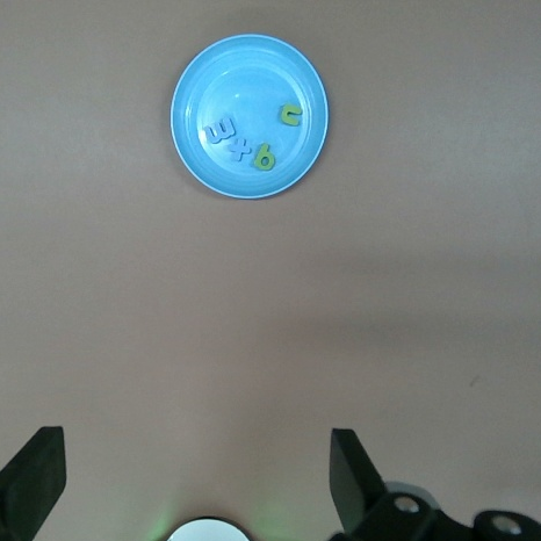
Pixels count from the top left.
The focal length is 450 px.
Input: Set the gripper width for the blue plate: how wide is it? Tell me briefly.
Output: The breadth of the blue plate is about 0.200 m.
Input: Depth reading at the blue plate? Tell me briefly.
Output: The blue plate has a depth from the camera of 0.586 m.
